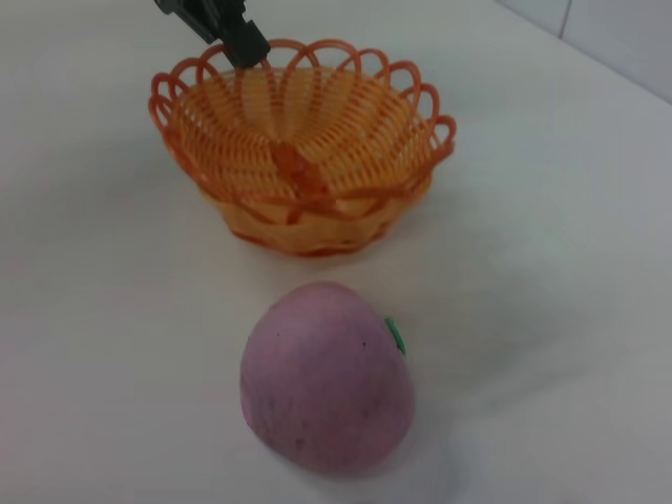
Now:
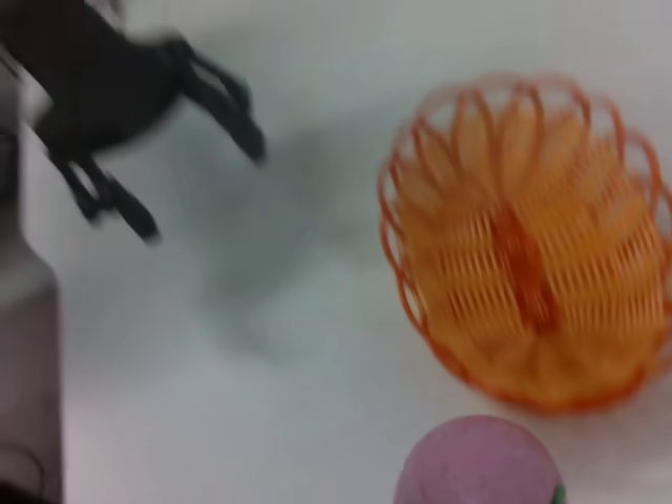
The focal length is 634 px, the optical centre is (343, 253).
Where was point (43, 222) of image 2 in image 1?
out of view
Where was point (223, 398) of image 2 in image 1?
out of view
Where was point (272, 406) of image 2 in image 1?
out of view
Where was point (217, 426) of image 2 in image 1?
out of view
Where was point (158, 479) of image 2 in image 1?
out of view
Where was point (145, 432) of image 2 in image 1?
out of view
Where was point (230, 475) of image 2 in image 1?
out of view
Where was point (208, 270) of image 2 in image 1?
out of view
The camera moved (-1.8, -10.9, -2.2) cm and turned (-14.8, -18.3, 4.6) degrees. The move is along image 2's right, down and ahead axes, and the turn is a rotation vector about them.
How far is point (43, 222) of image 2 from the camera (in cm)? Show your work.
Same point in image 1: out of view, so can't triangulate
Depth by eye ≈ 43.3 cm
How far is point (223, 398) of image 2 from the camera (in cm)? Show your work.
Same point in image 1: out of view, so can't triangulate
Depth by eye ≈ 32.6 cm
